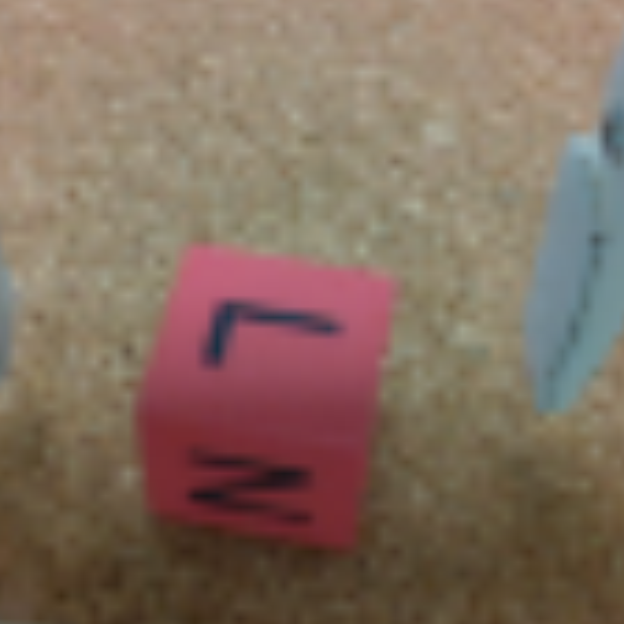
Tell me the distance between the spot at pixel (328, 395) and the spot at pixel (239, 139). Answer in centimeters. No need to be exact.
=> 10cm.
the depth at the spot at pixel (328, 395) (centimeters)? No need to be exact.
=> 18cm.
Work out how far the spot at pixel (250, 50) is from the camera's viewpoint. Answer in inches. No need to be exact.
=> 11in.
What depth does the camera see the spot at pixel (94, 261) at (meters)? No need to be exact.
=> 0.24m.
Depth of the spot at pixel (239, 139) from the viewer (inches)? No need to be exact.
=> 10in.
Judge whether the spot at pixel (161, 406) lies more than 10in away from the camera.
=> No.
